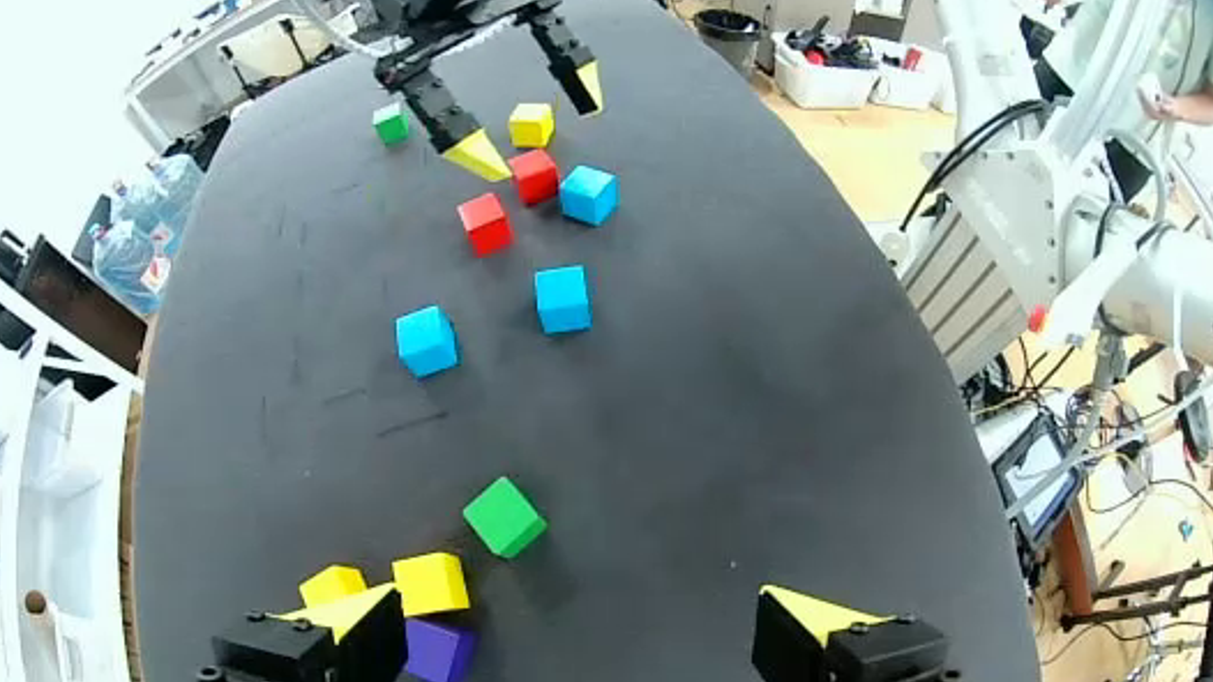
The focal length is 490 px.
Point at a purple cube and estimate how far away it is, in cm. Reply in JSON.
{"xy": [441, 648], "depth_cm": 22.3}
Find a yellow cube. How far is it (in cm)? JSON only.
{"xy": [533, 123], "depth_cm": 36.2}
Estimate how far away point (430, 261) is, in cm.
35.0
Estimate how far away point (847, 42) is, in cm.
128.3
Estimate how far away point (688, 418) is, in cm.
28.5
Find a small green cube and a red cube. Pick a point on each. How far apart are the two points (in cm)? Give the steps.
Small green cube: at (506, 521), depth: about 24.6 cm
Red cube: at (487, 226), depth: about 32.3 cm
Offset in the image plane: about 19.1 cm
Depth offset = 32.3 - 24.6 = 7.7 cm
Straight-line distance = sqrt(offset in the image plane^2 + depth offset^2) = sqrt(19.1^2 + 7.7^2) = 20.6 cm
